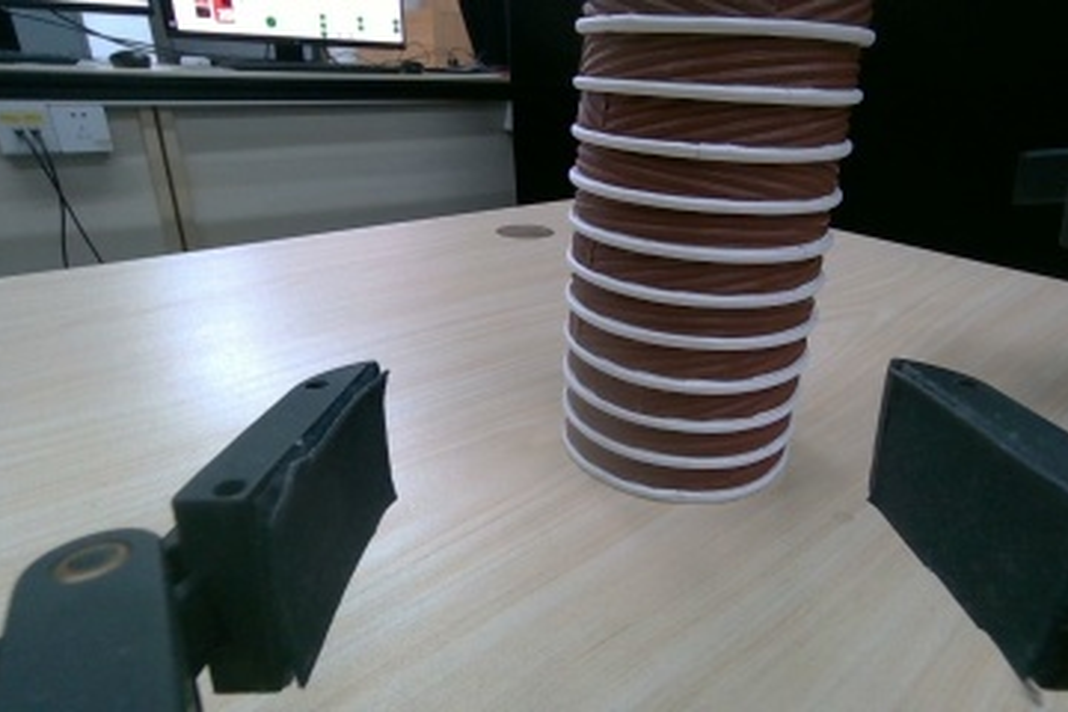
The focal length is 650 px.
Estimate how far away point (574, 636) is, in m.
0.165
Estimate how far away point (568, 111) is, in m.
1.404
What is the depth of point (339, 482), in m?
0.083
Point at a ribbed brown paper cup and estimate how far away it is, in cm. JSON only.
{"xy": [716, 81], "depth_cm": 16.6}
